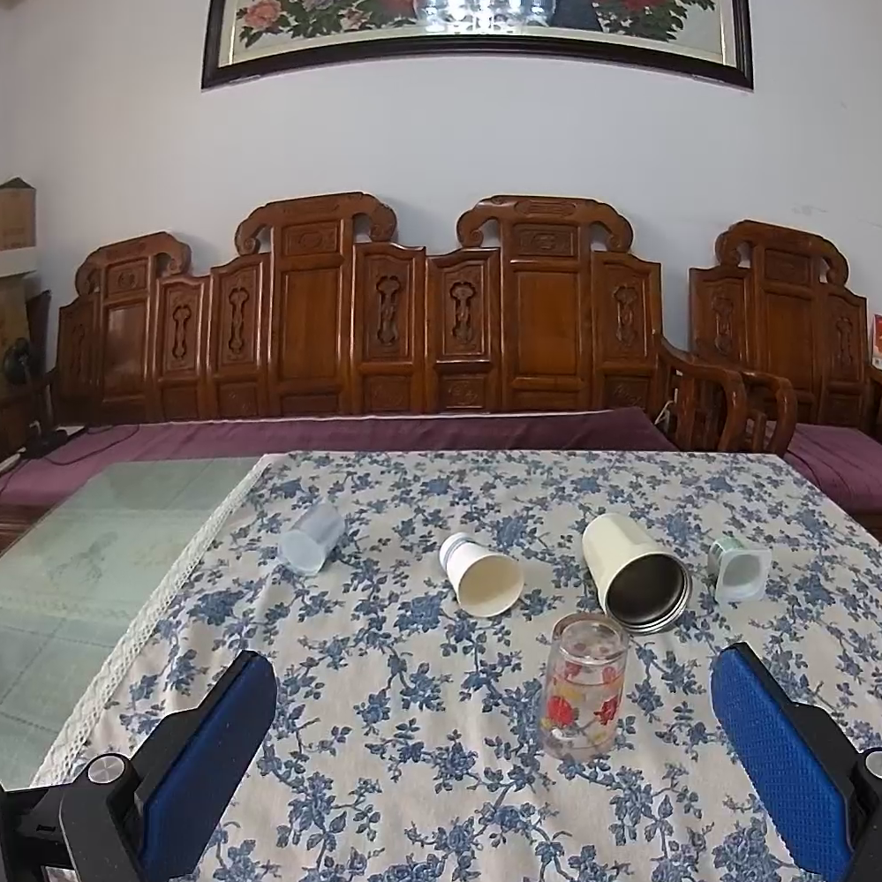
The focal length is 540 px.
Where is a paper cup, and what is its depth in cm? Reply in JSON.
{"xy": [488, 583], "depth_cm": 53.9}
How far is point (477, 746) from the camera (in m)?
0.393
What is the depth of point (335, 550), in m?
0.655
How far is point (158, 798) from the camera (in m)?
0.063
